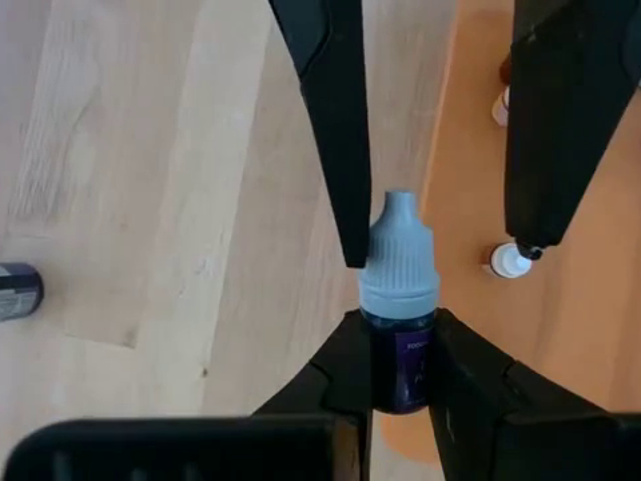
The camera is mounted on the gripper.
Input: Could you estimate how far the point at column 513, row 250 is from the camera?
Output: About 0.211 metres.
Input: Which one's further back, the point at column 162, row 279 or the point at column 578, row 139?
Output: I'd go with the point at column 162, row 279.
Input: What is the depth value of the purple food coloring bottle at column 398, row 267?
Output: 0.093 metres.
